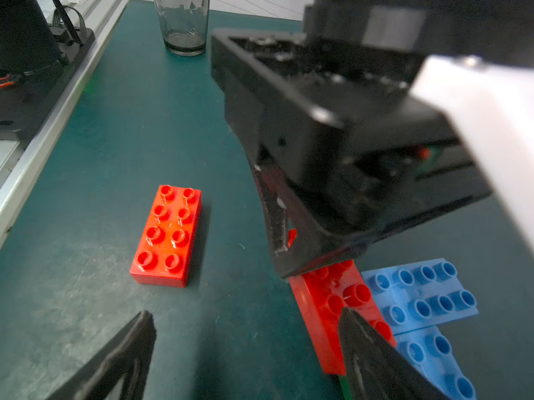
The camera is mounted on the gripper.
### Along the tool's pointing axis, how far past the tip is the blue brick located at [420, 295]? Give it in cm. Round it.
Approx. 4 cm

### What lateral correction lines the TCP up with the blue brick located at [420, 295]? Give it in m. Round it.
Right by 0.11 m

